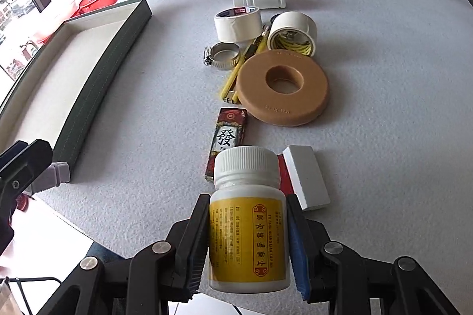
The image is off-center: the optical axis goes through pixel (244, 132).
Using a camera-centered coordinate system with x forward, y left, z up, where is the white bottle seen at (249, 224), in mm?
(89, 0, -32)
